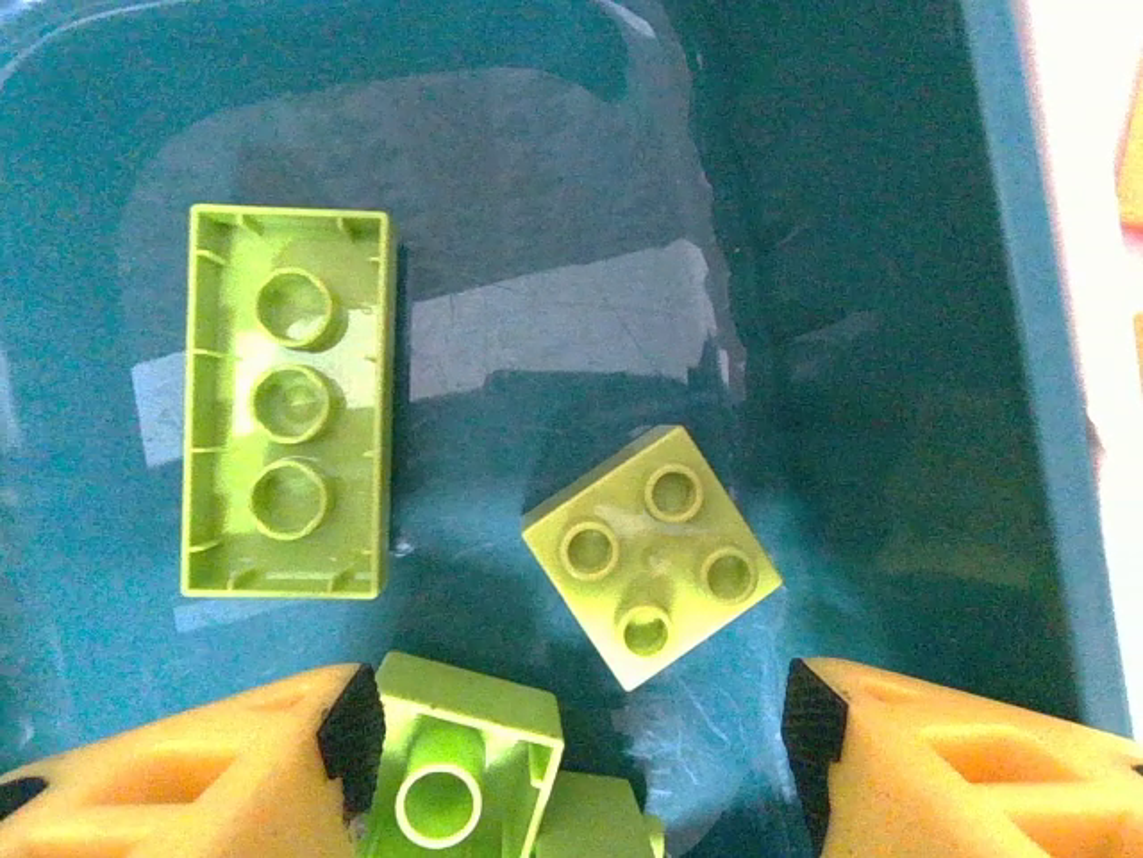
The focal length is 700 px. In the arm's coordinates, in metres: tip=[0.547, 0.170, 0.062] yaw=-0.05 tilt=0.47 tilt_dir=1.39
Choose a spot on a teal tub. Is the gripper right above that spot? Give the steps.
Teal tub: pixel (893, 215)
Where the gripper would land: (570, 624)
Error right in the image ~ 0.039 m
Error up in the image ~ 0.061 m
Image right, in the arm's axes = (cos(yaw), sin(yaw)) = (cos(-0.05), sin(-0.05)) = (0.999, -0.050)
Image up, in the arm's axes = (-sin(yaw), cos(yaw)) = (0.050, 0.999)
Move = error right * image right + error up * image up = 0.039 * (0.999, -0.050) + 0.061 * (0.050, 0.999) = (0.042, 0.059) m
New position = tip + move = (0.547, 0.170) + (0.042, 0.059) = (0.589, 0.229) m
Length of the move = sqrt(0.042**2 + 0.059**2) = 0.072 m
Lined up (within 0.02 m)? 0.072 >= 0.02, so no
